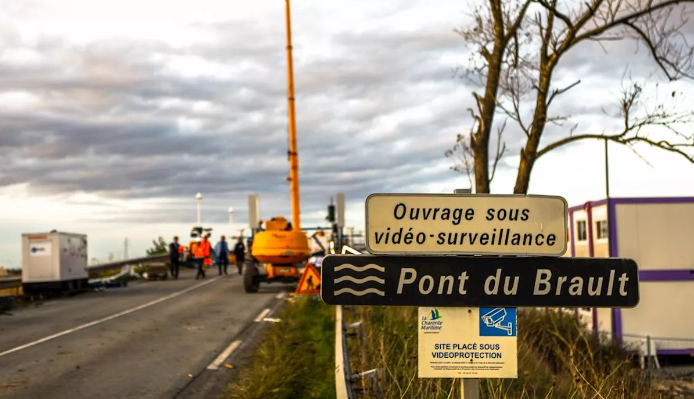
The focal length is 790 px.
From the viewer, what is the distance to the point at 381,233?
396 cm

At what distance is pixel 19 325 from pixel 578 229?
13363mm

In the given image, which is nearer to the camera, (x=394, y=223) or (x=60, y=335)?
(x=394, y=223)

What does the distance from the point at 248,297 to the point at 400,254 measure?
775 inches

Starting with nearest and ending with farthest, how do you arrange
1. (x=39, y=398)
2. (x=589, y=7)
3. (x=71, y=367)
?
(x=39, y=398)
(x=71, y=367)
(x=589, y=7)

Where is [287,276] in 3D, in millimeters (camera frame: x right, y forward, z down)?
(-1889, 25081, 2464)

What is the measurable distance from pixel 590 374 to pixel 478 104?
21.2 feet

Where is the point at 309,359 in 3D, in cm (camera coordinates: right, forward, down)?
(-53, 1100, 224)

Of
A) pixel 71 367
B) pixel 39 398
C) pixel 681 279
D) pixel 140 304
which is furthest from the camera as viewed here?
pixel 140 304

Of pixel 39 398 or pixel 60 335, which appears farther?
pixel 60 335

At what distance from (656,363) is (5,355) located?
1275 cm

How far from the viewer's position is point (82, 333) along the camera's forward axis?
607 inches

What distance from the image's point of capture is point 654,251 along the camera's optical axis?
57.0ft

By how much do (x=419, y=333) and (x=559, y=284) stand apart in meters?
0.75

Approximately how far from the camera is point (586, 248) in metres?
19.0

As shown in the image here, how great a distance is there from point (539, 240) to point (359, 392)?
3185 millimetres

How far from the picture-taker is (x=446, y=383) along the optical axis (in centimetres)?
769

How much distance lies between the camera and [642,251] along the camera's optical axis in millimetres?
17400

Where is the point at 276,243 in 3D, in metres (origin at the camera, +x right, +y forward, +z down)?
(-2.21, 24.48, 1.37)

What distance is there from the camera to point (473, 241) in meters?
4.00

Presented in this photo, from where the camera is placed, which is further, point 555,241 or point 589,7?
point 589,7

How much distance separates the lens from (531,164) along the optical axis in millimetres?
14570

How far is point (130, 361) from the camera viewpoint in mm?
11867
